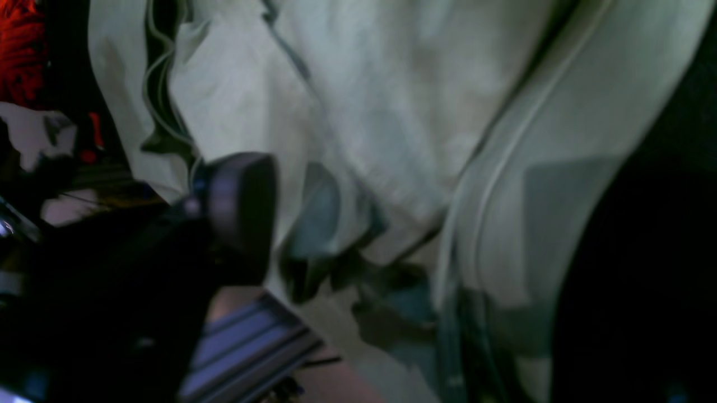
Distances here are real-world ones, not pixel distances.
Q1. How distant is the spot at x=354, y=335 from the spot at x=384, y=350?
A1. 2.0 cm.

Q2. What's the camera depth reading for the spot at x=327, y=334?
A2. 17.8 cm.

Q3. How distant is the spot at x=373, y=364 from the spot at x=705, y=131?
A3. 15.3 cm.

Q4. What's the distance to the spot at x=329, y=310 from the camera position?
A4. 17.2 cm.

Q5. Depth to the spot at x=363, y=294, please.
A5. 14.8 cm.

